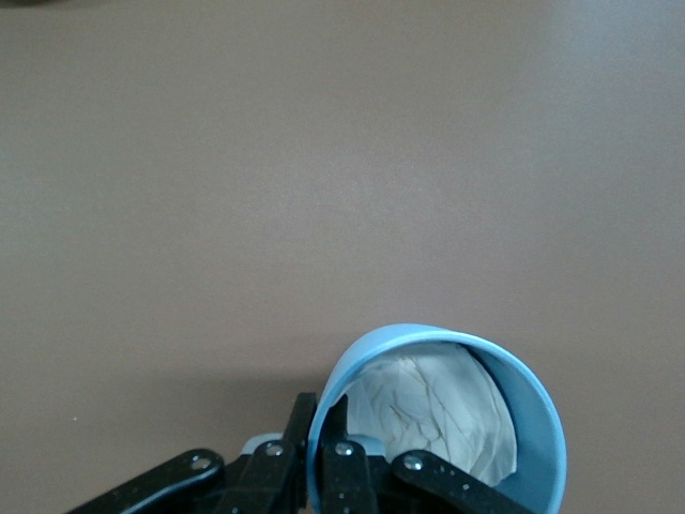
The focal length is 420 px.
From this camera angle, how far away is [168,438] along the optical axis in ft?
0.740

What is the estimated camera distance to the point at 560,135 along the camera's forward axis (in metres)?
0.233

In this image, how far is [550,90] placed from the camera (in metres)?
0.235

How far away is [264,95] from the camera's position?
0.777 ft

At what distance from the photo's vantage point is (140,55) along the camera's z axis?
24.0 centimetres

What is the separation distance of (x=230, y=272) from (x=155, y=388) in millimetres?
76

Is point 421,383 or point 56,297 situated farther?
point 56,297

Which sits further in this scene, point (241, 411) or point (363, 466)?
point (241, 411)

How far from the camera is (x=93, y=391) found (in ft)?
0.747

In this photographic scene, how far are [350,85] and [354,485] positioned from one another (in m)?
0.208

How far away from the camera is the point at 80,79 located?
9.41 inches

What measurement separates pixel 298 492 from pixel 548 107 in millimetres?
231

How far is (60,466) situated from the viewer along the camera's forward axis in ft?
0.740

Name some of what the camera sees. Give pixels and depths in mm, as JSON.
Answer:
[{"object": "cup", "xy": [545, 441], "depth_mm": 143}]

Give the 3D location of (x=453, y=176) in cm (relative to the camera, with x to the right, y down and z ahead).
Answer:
(6.0, -4.8, 23.2)

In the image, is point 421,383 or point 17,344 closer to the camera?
point 421,383

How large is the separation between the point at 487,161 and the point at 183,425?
223mm

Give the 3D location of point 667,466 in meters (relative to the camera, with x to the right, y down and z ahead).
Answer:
(0.172, 0.110, 0.221)
